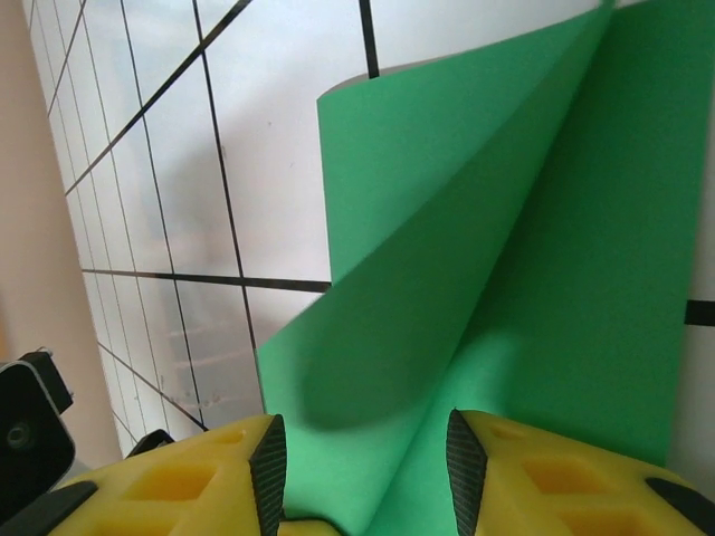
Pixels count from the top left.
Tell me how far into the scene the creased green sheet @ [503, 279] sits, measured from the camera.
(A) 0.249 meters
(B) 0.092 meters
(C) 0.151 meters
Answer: B
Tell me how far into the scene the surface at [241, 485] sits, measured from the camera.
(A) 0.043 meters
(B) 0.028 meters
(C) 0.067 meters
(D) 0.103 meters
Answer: C
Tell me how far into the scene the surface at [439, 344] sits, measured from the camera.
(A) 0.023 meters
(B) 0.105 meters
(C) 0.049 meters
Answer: B
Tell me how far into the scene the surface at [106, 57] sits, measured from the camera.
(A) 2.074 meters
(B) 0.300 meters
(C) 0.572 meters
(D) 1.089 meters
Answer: B
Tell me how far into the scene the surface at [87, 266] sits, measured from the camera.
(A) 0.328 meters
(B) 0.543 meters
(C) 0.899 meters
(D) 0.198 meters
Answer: B
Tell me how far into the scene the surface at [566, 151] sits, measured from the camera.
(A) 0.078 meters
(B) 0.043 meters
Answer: A
